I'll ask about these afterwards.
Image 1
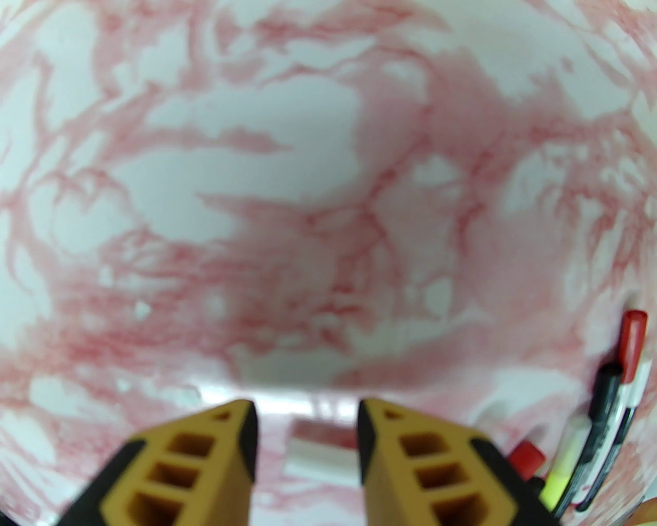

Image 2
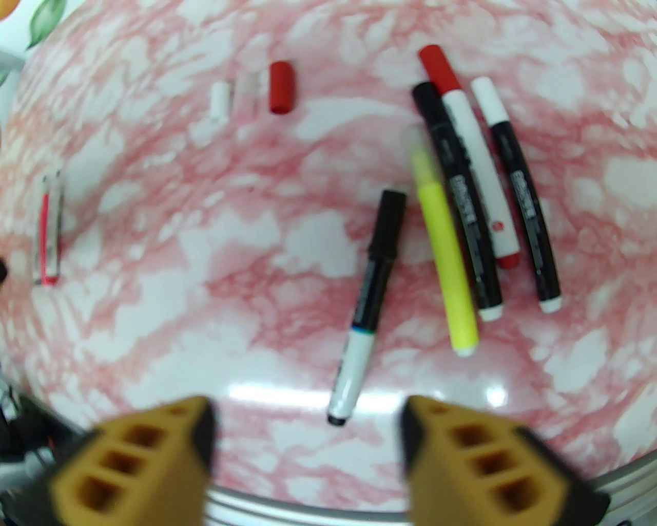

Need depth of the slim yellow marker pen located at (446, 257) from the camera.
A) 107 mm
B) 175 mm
B
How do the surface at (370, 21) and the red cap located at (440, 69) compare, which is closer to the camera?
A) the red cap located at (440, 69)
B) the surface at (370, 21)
A
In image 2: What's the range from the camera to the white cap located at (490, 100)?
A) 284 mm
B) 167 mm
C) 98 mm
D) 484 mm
B
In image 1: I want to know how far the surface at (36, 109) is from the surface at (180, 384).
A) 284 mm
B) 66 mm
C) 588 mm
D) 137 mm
D
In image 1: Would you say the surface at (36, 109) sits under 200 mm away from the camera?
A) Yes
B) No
A
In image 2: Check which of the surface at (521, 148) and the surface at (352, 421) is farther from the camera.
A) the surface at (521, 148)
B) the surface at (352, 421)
B
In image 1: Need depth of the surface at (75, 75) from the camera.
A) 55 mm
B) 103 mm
B
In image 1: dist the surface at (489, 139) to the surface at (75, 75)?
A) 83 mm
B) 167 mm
B
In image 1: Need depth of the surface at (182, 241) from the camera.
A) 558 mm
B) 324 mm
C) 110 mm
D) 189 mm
C
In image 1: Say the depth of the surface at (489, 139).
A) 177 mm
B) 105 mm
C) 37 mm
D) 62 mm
B
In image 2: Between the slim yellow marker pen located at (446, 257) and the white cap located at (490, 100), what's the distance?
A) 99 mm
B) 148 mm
A
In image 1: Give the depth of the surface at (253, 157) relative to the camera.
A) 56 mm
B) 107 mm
B
